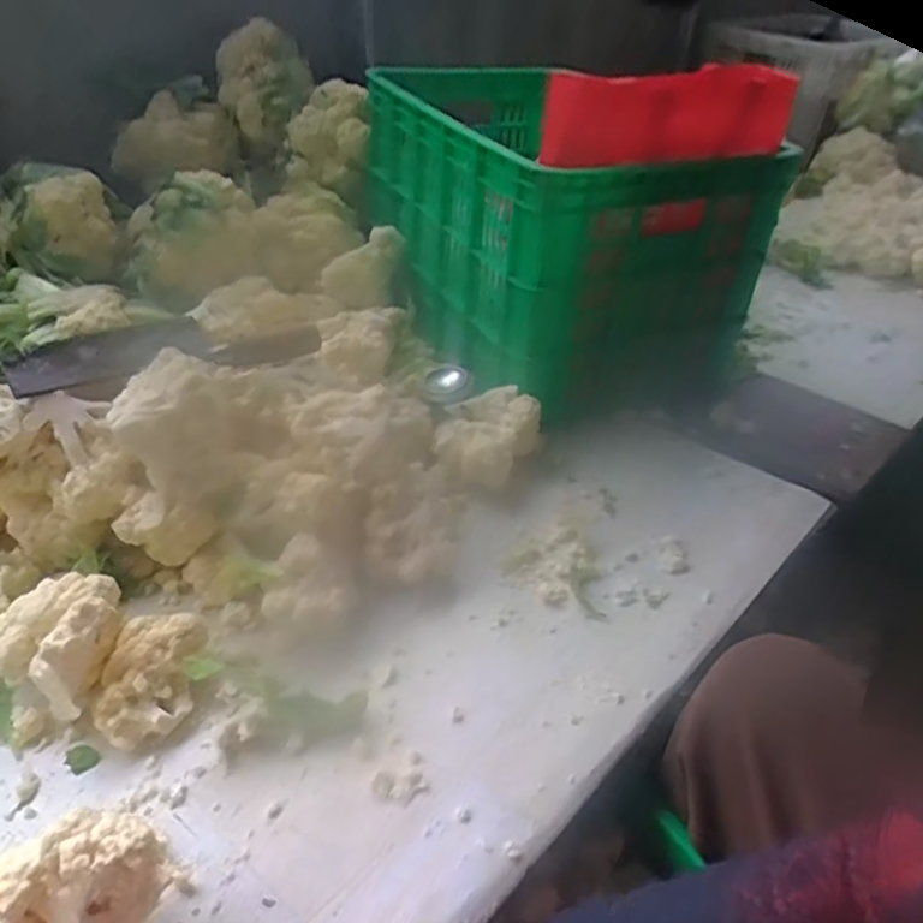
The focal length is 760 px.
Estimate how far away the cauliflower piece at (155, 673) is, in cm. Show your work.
Opposite edges: (176, 613), (128, 750)
Real span: about 10.6 cm
Apparent span = sqrt((176 - 128)^2 + (750 - 613)^2) = 145 px
Distance from the camera = focal length * real span / apparent span = 760 * 10.6 / 145 = 55.6 cm
